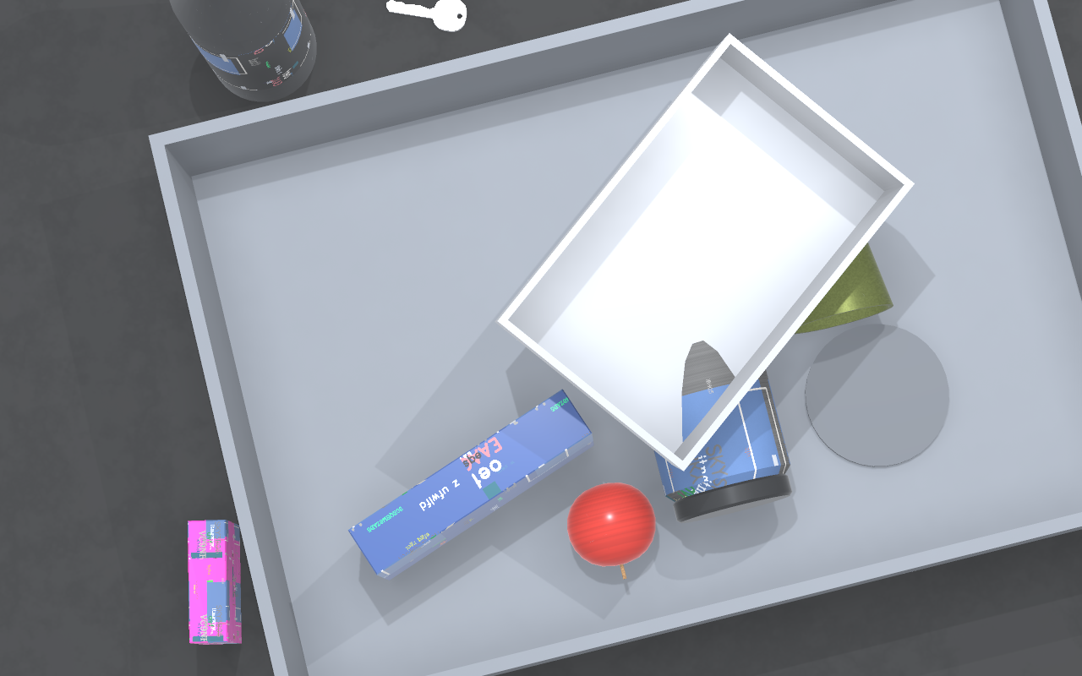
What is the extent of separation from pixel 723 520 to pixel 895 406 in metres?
0.143

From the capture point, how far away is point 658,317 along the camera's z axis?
1.895 m

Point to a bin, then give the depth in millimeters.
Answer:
[704, 248], 1896 millimeters

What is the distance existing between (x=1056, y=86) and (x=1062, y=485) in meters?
0.281

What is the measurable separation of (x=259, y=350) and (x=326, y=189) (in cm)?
12.3

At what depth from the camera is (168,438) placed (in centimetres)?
199.0

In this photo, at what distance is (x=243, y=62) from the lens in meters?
1.891

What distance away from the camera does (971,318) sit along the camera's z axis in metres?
1.979

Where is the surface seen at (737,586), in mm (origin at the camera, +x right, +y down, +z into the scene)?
(135, 171, 1962)

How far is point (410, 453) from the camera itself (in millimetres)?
1981

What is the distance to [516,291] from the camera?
1.992 metres

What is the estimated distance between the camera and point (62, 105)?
2.022m

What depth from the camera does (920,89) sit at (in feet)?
6.563

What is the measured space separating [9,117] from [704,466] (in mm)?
559

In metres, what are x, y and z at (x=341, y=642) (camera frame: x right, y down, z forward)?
(-0.138, 0.210, 1.966)

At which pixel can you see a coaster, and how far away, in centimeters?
[877, 395], 197.1 centimeters
